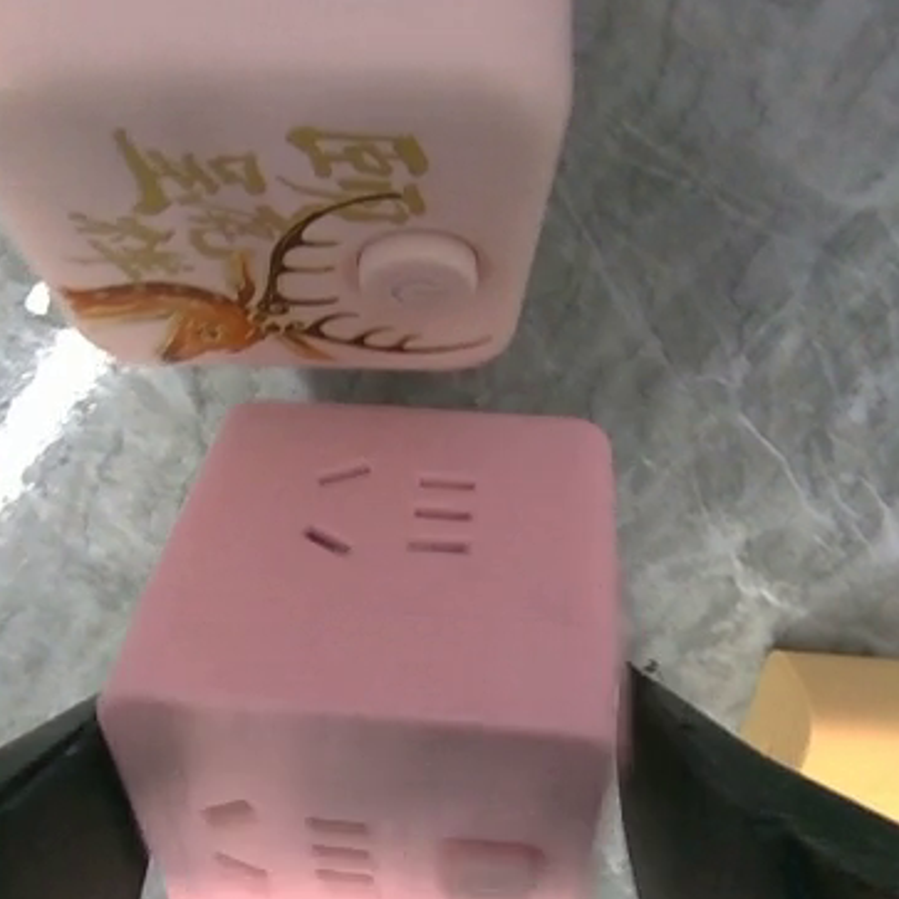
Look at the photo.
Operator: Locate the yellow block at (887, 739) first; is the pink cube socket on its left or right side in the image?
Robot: left
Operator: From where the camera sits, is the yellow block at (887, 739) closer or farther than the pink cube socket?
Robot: farther
